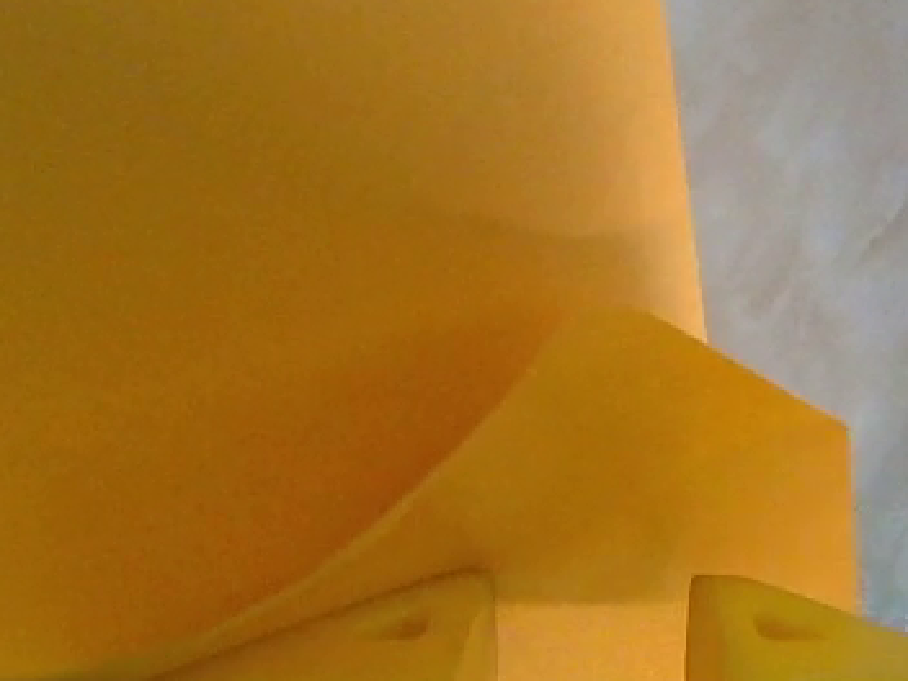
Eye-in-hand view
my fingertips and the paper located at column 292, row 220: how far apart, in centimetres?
4.9 cm.
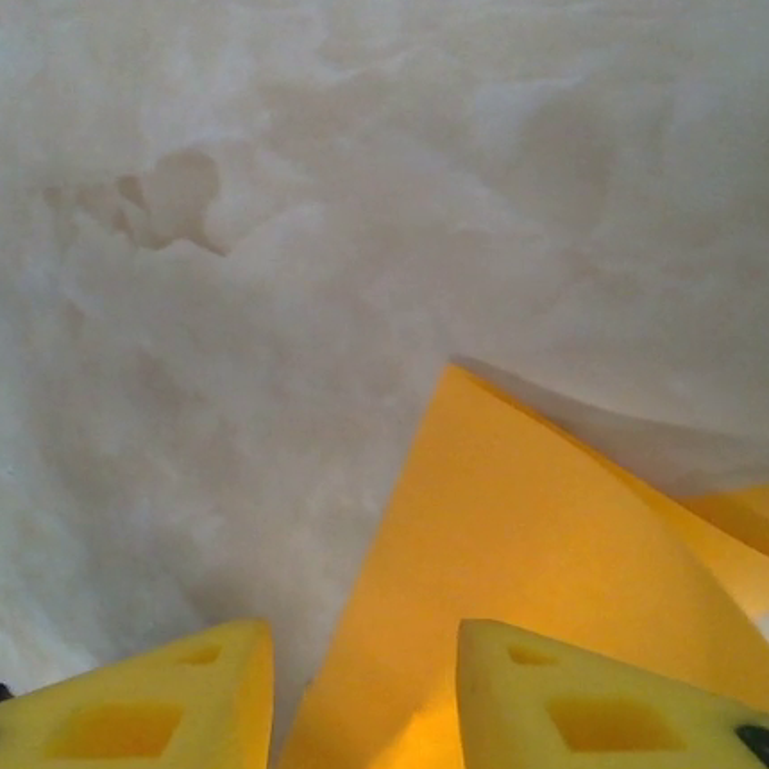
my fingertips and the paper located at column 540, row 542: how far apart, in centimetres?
6.5 cm.
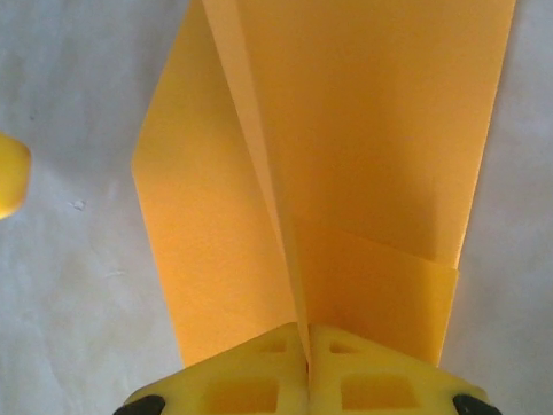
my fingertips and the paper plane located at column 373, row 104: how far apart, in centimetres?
5.4 cm.
